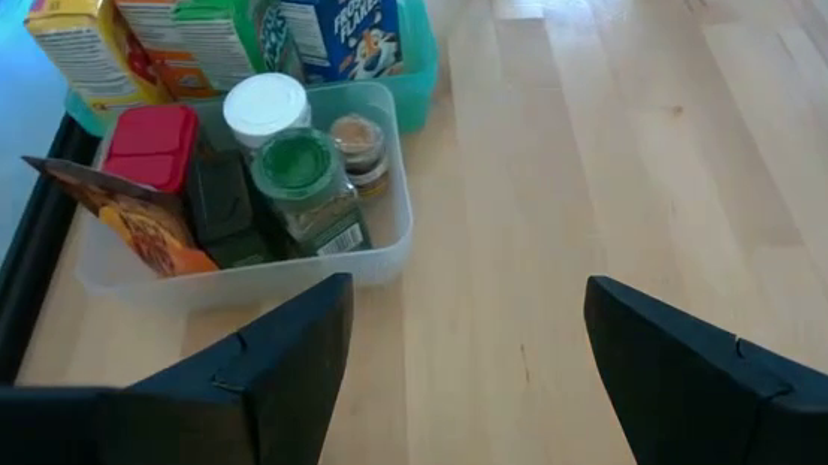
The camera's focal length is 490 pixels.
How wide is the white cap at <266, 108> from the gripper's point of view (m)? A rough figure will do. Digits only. 0.04
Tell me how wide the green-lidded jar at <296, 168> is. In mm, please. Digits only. 37
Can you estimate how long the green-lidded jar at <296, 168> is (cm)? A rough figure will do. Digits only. 8
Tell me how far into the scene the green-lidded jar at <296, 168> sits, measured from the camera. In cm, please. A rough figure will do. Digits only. 24
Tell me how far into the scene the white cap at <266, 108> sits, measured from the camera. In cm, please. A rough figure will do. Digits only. 26
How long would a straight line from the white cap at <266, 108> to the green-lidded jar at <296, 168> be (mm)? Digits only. 44
